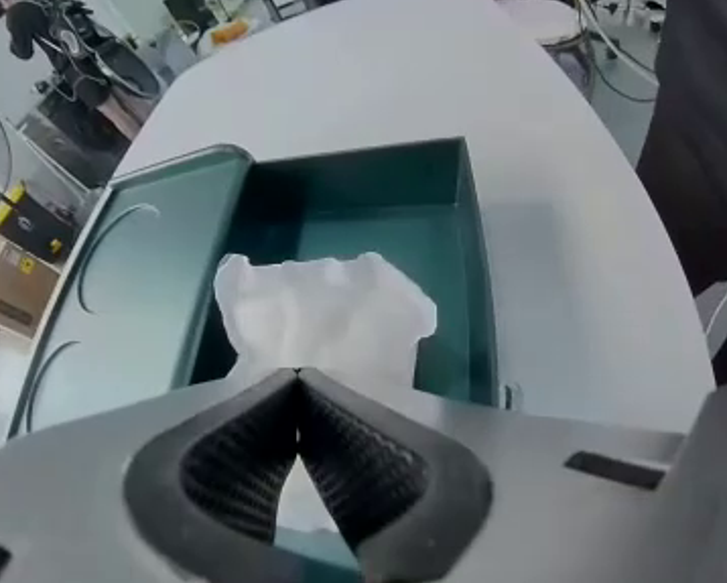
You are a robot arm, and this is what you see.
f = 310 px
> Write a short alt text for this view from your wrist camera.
A robot gripper holds a crumpled white sheet over an open green box on a pale table.
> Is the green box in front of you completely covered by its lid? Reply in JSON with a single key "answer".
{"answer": "no"}
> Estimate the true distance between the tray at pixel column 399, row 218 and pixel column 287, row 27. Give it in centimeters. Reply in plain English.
49.3 cm
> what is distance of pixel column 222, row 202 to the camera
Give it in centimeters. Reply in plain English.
Somewhere near 14.9 cm.
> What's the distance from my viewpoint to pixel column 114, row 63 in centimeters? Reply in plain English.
Close to 104.1 cm.
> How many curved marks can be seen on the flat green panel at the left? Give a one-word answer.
Two
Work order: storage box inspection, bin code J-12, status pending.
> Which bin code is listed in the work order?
The bin code listed is J-12.
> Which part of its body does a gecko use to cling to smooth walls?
Its toe pads
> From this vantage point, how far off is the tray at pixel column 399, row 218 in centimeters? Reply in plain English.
It's roughly 19.5 cm from the lens.
